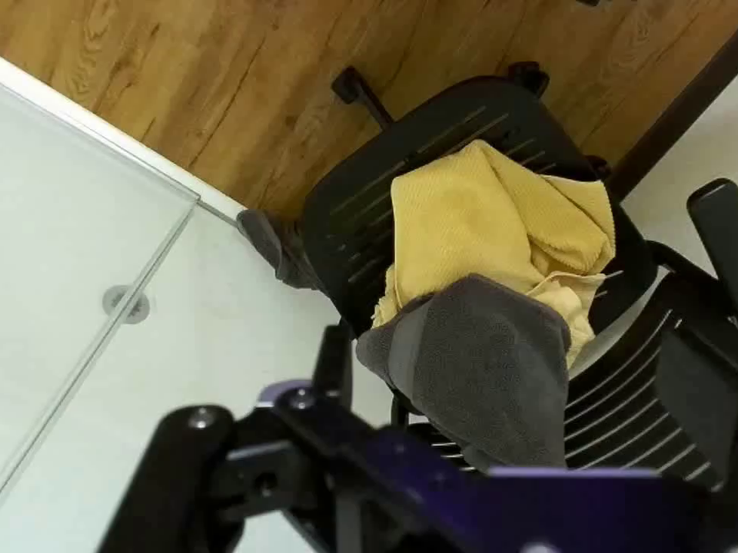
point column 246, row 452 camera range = 11.1 cm
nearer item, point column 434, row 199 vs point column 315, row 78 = Point column 434, row 199
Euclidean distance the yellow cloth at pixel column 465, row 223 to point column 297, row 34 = 64.2 cm
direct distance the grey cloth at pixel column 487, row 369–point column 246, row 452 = 63.0 cm
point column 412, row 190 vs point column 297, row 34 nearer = Point column 412, row 190
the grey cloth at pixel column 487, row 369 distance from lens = 71.0 cm
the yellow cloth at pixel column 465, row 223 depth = 78.5 cm
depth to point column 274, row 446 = 11.2 cm
